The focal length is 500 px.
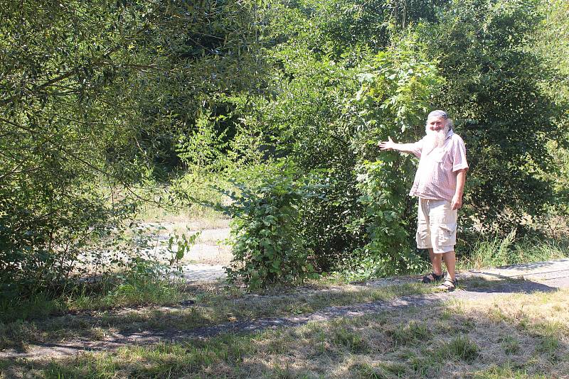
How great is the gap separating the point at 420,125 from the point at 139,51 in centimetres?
411

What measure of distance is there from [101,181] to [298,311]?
2.84 meters

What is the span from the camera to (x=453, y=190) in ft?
18.0

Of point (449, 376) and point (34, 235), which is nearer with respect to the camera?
point (449, 376)

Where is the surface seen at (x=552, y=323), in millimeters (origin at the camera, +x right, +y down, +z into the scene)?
(2232, 1114, 4168)

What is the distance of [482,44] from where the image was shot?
29.3ft

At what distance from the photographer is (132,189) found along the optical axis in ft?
20.3

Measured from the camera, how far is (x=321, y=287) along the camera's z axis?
5.82 m

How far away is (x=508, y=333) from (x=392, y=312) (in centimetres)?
100

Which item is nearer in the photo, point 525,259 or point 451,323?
point 451,323

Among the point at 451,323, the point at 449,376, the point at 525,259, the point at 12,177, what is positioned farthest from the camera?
the point at 525,259

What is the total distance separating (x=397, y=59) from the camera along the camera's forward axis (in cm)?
748

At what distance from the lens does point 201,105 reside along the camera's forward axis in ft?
17.8

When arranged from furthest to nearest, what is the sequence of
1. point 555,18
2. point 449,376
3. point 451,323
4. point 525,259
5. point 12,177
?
1. point 555,18
2. point 525,259
3. point 12,177
4. point 451,323
5. point 449,376

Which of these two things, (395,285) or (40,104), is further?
(395,285)

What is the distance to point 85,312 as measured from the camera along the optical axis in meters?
5.06

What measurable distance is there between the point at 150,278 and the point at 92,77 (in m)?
2.64

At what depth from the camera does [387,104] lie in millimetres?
7188

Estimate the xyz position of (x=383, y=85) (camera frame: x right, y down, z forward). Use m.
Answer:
(1.45, -1.54, 7.39)

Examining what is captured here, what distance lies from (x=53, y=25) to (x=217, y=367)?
10.3 ft

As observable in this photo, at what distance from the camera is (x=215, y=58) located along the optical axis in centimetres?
488

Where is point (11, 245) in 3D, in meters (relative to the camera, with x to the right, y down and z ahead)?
(-2.92, 0.60, 5.35)

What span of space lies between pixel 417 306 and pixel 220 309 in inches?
74.7
